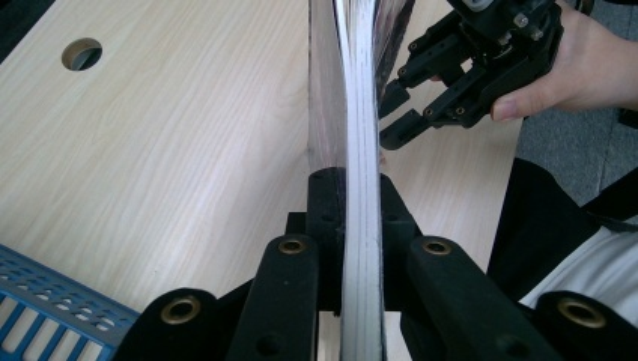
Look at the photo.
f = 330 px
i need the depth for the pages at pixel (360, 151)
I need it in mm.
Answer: 78 millimetres
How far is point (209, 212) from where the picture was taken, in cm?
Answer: 33 centimetres
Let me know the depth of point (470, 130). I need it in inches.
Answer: 14 inches
